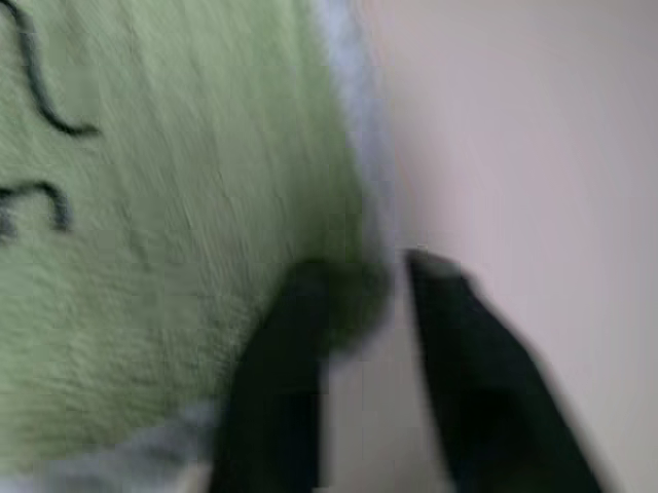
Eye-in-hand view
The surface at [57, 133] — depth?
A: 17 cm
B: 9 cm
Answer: B
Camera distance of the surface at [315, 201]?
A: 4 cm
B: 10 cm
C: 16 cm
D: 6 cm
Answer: B
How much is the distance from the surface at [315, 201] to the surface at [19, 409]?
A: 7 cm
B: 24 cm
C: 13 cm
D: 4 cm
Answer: A
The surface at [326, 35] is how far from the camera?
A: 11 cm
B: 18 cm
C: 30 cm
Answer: A
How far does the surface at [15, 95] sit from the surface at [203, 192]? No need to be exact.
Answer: 4 cm
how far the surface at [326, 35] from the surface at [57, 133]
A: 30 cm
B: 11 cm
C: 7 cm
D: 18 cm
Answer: C
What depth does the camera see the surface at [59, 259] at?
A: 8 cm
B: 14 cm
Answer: A
